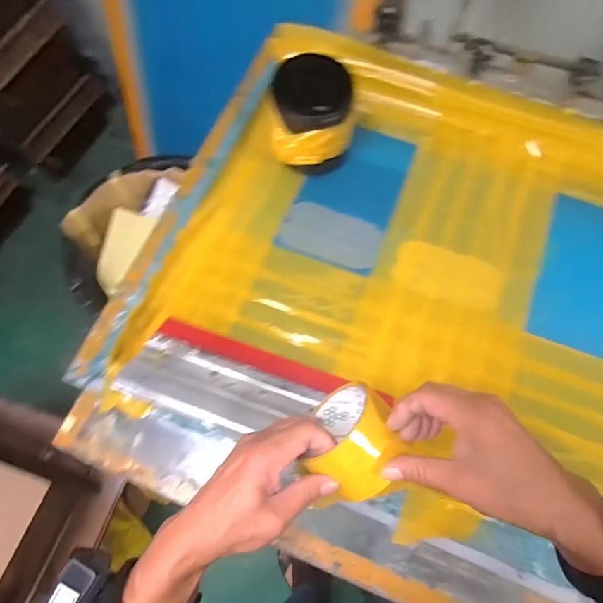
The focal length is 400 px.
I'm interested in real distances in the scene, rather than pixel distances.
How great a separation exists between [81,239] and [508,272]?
0.983m

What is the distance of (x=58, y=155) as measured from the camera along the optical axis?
5.960 ft

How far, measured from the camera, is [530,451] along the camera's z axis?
0.253 meters

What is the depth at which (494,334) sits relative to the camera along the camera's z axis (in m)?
0.548

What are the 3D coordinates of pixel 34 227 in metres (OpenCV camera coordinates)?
(-1.144, -0.299, 1.817)

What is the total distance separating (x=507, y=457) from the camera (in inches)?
9.87

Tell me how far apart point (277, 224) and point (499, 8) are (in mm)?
827

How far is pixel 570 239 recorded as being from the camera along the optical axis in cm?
67.3

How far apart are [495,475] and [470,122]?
0.631m

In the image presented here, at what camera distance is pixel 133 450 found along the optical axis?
528mm

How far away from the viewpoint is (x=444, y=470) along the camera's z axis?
0.271 m

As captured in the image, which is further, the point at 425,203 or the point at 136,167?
the point at 136,167

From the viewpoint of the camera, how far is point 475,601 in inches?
17.15

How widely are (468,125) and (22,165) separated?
1.710 meters

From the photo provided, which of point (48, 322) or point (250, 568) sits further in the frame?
point (48, 322)

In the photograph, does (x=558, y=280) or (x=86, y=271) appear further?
(x=86, y=271)

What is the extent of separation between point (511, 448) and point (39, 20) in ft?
6.741

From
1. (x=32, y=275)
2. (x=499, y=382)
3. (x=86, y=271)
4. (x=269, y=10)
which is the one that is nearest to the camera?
(x=499, y=382)

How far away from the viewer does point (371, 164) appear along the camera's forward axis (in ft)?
2.279

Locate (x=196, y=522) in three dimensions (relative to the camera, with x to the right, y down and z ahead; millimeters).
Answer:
(-75, 159, 270)

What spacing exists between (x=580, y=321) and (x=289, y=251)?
0.492m

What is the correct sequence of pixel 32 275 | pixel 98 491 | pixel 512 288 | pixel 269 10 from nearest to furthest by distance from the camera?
pixel 512 288
pixel 98 491
pixel 269 10
pixel 32 275

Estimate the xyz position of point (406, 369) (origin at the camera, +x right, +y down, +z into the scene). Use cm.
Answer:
(14.9, 9.9, 55.1)
